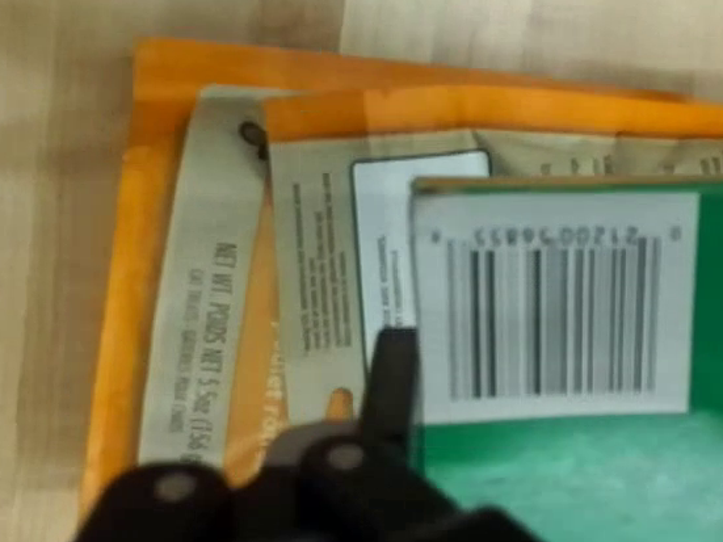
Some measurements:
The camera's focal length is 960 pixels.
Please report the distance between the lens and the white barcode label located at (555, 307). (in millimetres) 144 mm.
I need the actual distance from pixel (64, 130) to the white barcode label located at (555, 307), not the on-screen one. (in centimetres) 18.9 cm.
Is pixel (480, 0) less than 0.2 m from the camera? No.
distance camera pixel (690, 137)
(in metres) 0.256 m.
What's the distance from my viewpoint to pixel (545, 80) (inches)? 10.8 in.
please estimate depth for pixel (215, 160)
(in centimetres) 24.5 cm.
